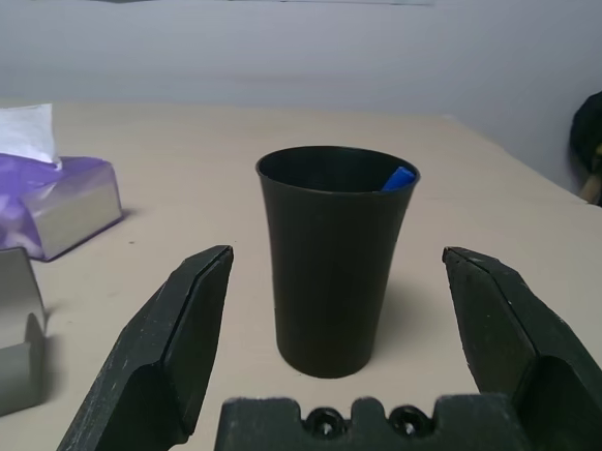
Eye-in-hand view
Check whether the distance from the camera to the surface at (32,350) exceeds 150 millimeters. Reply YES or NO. YES.
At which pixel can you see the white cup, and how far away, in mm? No white cup visible.
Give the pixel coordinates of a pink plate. Not in this picture.
